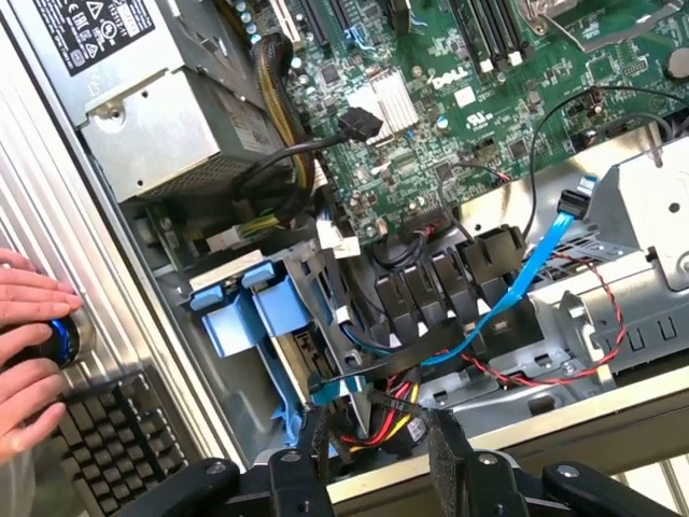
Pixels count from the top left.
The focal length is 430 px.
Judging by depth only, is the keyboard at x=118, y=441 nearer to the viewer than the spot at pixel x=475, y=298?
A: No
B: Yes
A
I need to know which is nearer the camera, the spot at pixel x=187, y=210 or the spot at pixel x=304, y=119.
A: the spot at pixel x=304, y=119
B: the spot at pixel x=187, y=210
B
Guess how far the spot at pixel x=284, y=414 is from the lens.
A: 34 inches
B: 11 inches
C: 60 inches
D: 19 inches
B
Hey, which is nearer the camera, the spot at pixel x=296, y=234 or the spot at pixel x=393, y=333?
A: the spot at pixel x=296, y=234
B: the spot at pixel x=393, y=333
B
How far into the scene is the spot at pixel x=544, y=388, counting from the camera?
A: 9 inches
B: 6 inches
A
